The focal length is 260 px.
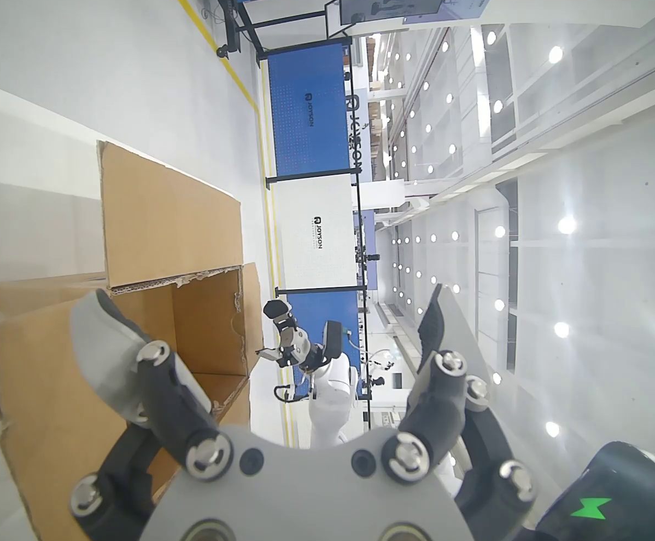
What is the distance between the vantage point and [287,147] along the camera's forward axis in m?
3.118

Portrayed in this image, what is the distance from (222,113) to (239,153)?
373 mm

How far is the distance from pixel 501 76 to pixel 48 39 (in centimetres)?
579.5

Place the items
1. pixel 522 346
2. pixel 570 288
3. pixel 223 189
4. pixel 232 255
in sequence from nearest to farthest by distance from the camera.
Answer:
1. pixel 232 255
2. pixel 223 189
3. pixel 570 288
4. pixel 522 346

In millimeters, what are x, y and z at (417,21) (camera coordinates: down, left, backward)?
(-2421, -886, -2504)

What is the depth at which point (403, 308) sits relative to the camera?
7.415 metres

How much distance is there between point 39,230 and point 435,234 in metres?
7.087

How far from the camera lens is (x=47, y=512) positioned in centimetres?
17.2

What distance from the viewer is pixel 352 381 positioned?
2.003 feet

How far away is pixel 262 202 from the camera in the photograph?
3016 mm

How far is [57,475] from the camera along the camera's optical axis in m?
0.186

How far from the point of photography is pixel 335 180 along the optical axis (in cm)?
307.6

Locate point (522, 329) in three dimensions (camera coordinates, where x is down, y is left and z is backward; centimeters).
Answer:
(100.2, -331.3, -449.9)

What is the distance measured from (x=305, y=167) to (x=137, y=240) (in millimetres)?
3134

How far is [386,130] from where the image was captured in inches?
271.54

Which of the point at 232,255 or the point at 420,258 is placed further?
the point at 420,258

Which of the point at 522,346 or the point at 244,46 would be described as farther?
the point at 522,346

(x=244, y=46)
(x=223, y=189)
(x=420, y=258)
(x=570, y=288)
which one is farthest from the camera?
(x=420, y=258)

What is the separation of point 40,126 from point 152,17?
1.681 m

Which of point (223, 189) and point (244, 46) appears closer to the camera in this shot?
point (223, 189)

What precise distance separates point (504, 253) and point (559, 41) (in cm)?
308.7

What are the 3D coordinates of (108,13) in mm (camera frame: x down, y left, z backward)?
(-1142, 963, -994)

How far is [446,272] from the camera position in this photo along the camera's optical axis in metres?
6.331
